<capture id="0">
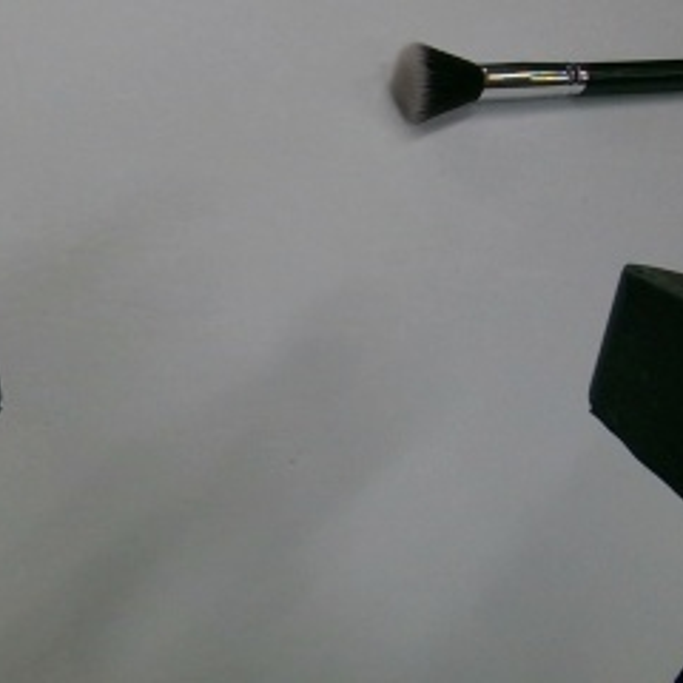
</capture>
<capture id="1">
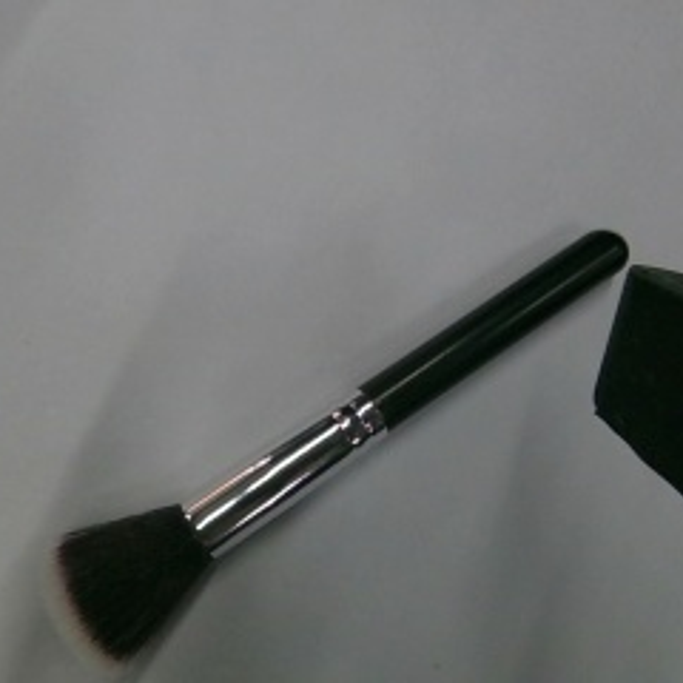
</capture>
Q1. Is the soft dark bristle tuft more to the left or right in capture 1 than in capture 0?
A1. left

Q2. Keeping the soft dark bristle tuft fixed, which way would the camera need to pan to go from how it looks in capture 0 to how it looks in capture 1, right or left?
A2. right

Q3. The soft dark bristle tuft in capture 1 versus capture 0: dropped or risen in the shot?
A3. dropped

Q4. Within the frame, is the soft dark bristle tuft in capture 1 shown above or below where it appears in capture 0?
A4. below

